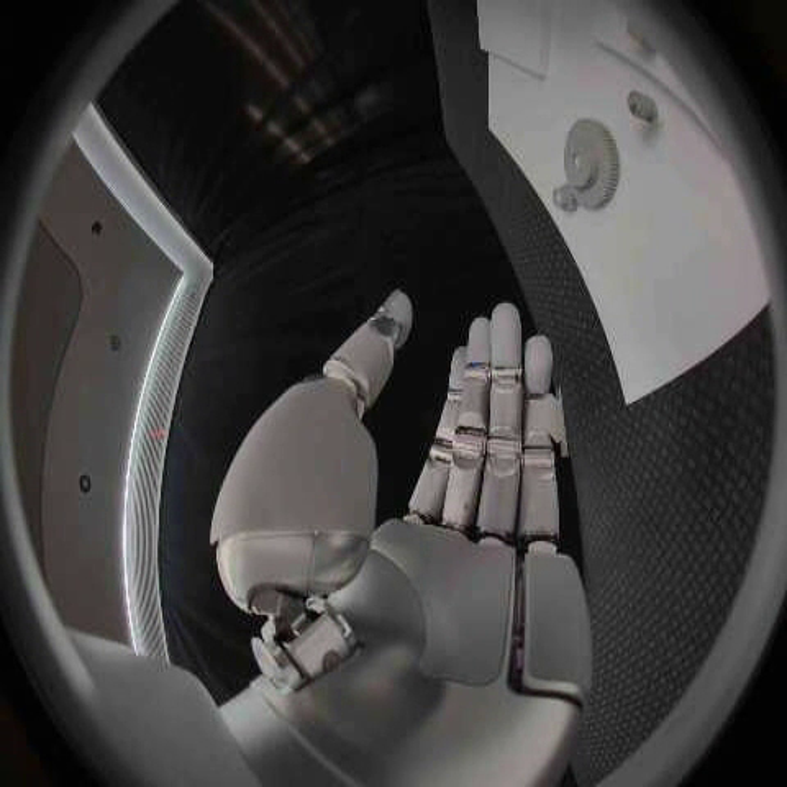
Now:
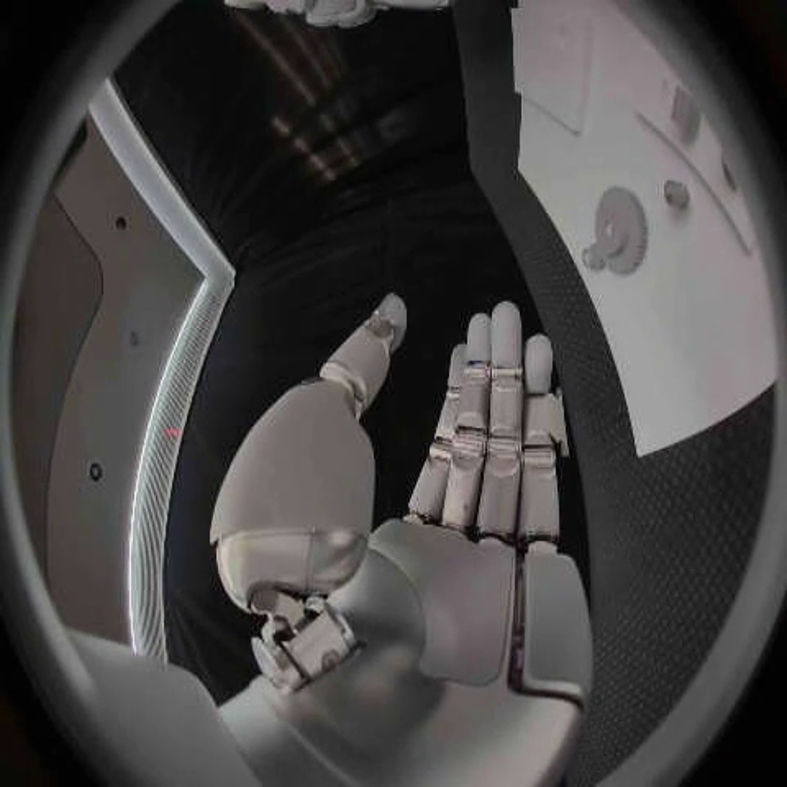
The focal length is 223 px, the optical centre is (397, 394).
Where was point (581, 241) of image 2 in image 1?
[551, 182]
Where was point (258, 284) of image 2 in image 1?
[237, 275]
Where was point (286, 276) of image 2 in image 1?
[264, 264]
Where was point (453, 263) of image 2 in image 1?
[432, 236]
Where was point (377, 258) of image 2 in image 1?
[355, 237]
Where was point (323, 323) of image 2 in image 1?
[303, 307]
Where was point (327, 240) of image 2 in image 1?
[304, 224]
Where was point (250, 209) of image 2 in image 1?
[225, 199]
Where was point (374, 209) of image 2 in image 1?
[351, 189]
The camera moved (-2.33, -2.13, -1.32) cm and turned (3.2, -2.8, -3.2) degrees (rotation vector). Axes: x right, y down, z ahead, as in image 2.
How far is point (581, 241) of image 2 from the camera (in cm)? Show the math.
In image 1: (551, 182)
Lens distortion: too large to triangulate
Depth by eye ≈ 18.4 cm
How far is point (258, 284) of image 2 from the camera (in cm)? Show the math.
In image 1: (237, 275)
Lens distortion: too large to triangulate
Depth by eye ≈ 123.0 cm
